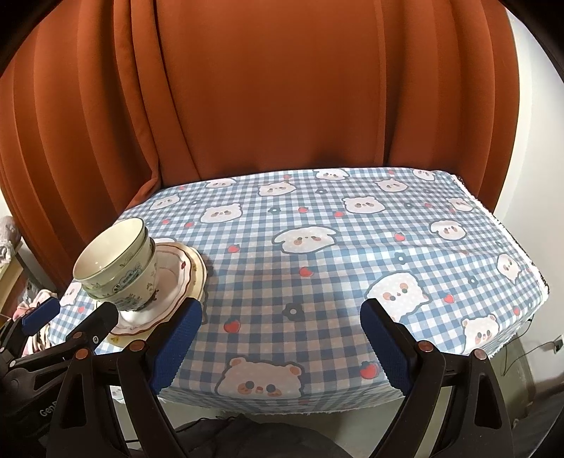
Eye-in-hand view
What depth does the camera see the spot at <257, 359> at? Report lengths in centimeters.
around 23.2 centimeters
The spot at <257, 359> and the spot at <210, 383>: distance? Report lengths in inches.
around 2.6 inches
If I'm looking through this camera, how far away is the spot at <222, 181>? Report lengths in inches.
around 25.1 inches
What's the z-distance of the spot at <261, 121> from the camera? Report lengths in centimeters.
around 54.0 centimeters
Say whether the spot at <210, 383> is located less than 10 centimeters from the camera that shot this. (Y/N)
N
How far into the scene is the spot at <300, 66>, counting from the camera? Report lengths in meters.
around 0.429 meters
